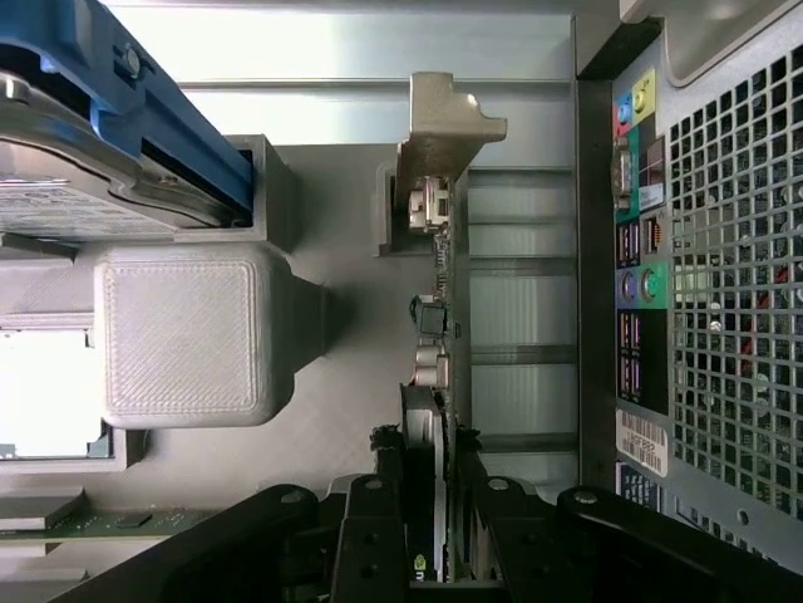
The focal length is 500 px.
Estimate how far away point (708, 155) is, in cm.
14.6
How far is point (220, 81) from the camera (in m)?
0.22
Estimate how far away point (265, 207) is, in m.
0.18
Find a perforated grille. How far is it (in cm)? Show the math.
Position in the image: (734, 151)
Opposite edges: (735, 88), (735, 486)
Apparent size = 486 − 88 = 398 px
Actual size ≈ 11.1 cm
Depth = focal length × actual size ÷ apparent size = 500 × 11.1 ÷ 398 = 13.9 cm
